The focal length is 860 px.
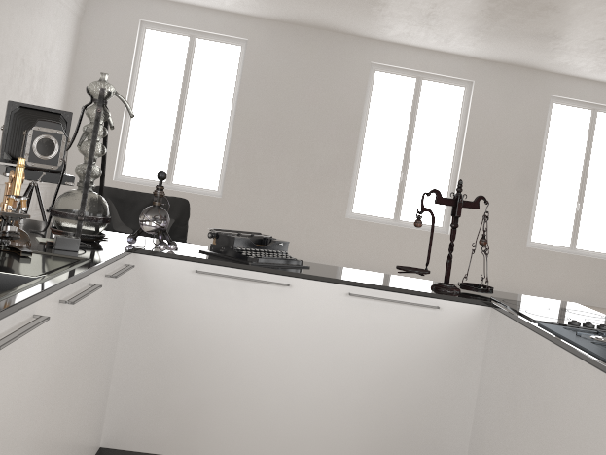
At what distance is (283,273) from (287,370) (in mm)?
389

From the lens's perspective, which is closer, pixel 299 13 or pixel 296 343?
pixel 296 343

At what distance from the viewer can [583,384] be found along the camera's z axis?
242 cm

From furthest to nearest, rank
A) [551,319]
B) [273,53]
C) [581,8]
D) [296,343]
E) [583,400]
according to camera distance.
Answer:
[273,53], [581,8], [296,343], [551,319], [583,400]

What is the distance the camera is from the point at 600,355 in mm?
2415

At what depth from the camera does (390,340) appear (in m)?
3.49

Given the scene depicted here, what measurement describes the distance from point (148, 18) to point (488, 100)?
5.75 metres

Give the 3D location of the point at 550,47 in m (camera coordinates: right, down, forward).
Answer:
(3.60, -2.63, 12.21)

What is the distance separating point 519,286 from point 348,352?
453 inches

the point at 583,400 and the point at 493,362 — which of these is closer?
the point at 583,400

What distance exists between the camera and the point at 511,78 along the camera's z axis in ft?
46.7

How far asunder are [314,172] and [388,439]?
35.6 ft

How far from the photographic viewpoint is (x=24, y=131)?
6.85 meters

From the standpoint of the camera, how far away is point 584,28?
10716mm

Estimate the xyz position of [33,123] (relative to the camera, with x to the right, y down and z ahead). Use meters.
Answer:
(-2.09, -0.82, 6.89)

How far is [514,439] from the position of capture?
9.70ft

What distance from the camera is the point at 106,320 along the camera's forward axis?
3.10 metres

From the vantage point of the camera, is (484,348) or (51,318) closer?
(51,318)

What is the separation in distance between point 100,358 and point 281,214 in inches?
438

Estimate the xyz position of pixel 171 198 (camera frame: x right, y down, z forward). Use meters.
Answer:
(-1.10, -0.25, 7.41)

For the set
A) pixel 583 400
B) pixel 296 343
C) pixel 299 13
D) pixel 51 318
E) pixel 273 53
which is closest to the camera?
pixel 51 318

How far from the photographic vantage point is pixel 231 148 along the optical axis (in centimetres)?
1414

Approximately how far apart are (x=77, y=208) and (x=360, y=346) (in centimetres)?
122
